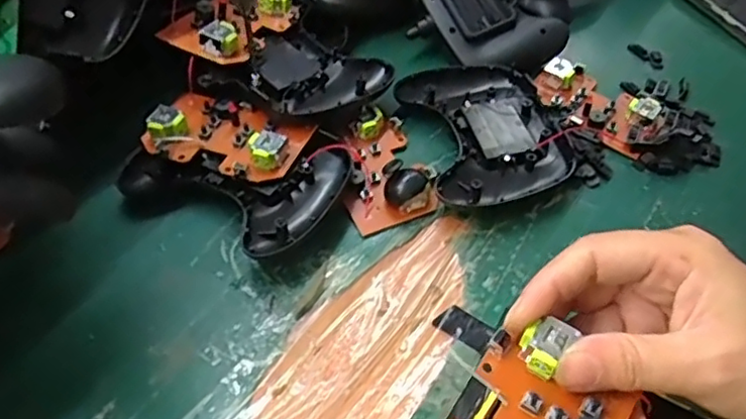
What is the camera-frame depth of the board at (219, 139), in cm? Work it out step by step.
Opposite edges: (149, 115), (301, 155)
Actual size across the view: about 9.3 cm
Size in pixels = sqrt((301 - 149)^2 + (155 - 115)^2) = 157 px
Focal length: about 640 px
Distance from the camera = focal length * actual size / size in pixels = 640 * 9.3 / 157 = 37.9 cm
